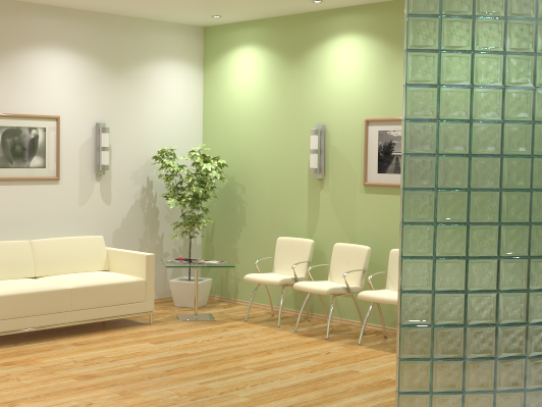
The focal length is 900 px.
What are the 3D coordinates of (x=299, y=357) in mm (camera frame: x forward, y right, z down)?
(8046, 244, 1363)

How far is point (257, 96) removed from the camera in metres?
10.5

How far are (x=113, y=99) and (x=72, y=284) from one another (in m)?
2.45

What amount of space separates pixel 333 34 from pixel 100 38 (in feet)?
8.50

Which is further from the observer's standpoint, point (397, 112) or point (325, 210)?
point (325, 210)

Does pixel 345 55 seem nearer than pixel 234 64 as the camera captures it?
Yes

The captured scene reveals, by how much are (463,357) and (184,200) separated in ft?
17.9

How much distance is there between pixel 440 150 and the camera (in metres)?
5.32

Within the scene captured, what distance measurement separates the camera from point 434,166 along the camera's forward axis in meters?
5.32

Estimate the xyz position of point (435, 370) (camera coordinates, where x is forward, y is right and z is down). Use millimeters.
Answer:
(5387, 962, 981)

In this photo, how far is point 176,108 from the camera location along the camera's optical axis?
10864 millimetres

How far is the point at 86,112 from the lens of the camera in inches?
390

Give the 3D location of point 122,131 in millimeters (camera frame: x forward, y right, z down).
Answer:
(10296, -1705, -832)

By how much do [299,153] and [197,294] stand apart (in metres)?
1.92

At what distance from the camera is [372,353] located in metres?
8.29

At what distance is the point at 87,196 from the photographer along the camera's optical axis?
9.98m

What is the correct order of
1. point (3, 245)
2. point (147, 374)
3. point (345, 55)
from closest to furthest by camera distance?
point (147, 374) < point (3, 245) < point (345, 55)

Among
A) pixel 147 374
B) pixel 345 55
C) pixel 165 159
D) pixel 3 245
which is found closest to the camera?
pixel 147 374

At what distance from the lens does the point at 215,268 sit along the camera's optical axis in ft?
36.4

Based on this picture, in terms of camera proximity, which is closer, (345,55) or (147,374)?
(147,374)

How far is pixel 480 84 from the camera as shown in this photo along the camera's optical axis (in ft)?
17.5

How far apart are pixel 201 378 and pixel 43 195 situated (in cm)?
338

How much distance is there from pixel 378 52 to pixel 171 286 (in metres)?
3.55
